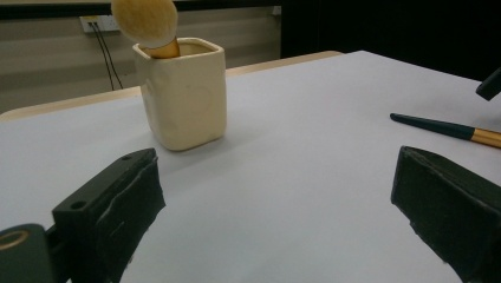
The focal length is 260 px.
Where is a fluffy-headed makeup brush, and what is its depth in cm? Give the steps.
Pixel: (144, 17)
Opposite edges: (121, 29), (175, 29)
Apparent size = 175 − 121 = 54 px
Physical size ≈ 4.1 cm
Distance = focal length × physical size ÷ apparent size = 260 × 4.1 ÷ 54 = 19.7 cm
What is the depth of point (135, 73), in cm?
141.5
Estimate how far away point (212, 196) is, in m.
0.242
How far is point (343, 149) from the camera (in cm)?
31.2
